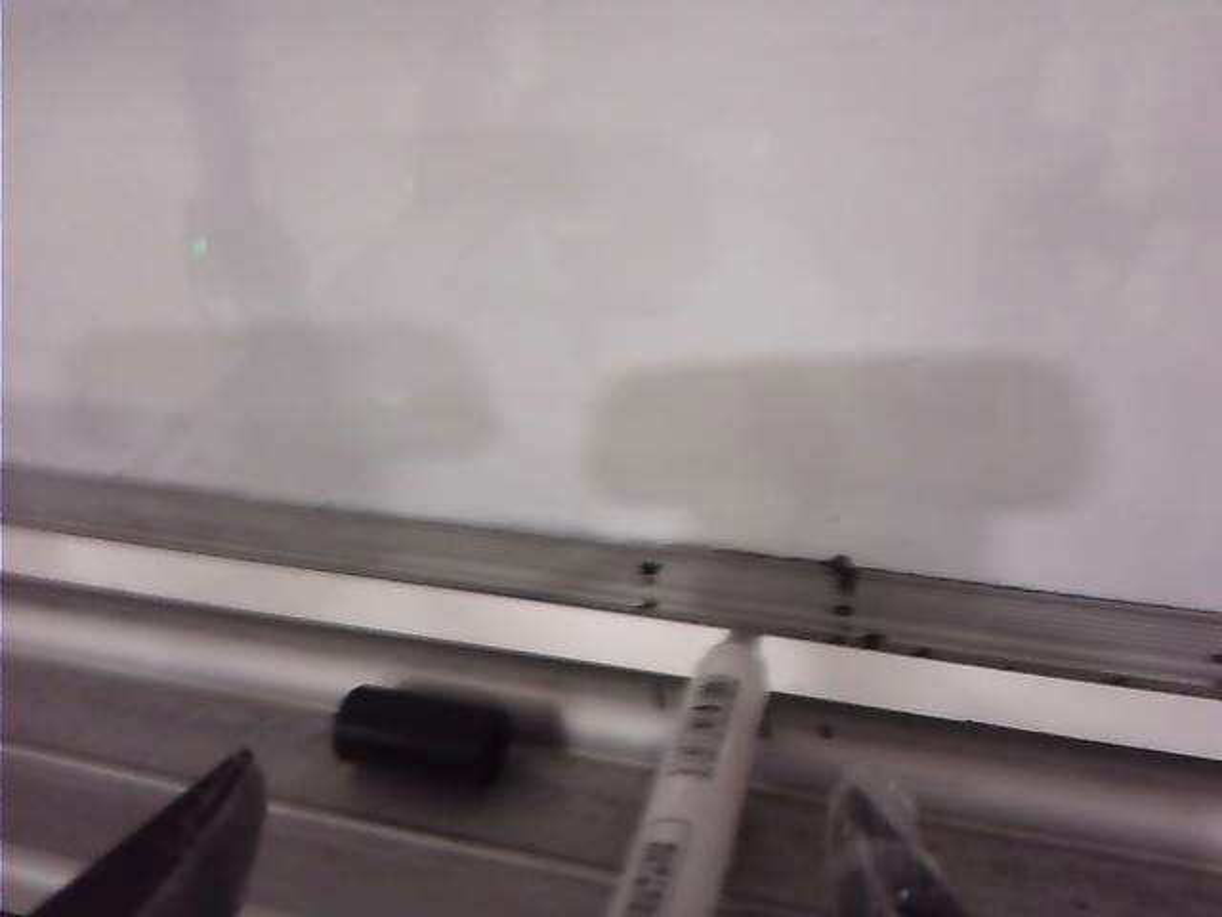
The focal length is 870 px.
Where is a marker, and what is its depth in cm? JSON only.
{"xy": [673, 877], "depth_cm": 13.3}
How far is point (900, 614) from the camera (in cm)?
16.5
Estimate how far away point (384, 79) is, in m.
0.139
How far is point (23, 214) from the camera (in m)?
0.172
